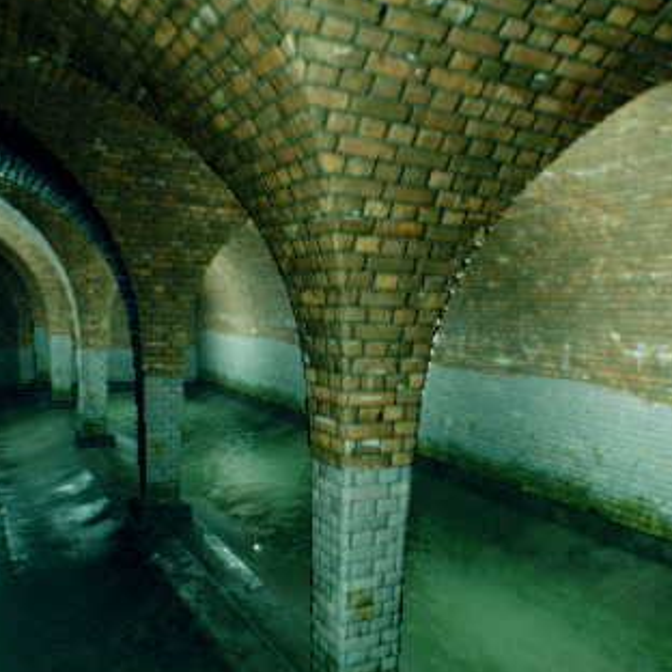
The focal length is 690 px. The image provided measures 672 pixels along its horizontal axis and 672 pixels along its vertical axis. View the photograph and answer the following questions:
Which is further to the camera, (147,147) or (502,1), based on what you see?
(147,147)

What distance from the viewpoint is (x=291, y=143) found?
3.39 meters

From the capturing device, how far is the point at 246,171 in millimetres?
3980

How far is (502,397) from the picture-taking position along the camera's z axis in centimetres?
1000

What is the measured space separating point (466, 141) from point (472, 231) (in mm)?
524

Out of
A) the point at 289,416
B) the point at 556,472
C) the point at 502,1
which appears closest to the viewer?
the point at 502,1

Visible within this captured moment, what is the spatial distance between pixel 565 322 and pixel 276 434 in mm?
8651

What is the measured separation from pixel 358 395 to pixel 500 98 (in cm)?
164

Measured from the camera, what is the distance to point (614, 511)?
8.15 m

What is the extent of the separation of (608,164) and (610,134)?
0.88 metres

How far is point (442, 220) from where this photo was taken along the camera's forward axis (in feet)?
12.1

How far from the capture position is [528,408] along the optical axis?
9.52m

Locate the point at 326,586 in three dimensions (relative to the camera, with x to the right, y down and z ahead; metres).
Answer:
(-0.05, 1.54, 4.03)

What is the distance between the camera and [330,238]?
11.6 ft

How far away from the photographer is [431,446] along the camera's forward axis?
11.6 m

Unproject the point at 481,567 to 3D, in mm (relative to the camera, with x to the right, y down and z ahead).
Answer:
(1794, 2867, 8108)

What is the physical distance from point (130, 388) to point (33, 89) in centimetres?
1800

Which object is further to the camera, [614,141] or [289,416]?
[289,416]

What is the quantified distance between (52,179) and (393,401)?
5.50 m

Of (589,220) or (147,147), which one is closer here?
(147,147)

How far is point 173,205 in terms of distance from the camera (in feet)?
25.2

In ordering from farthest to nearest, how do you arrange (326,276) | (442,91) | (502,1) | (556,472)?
(556,472)
(326,276)
(442,91)
(502,1)

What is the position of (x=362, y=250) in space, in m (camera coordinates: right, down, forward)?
(0.15, -0.41, 3.58)
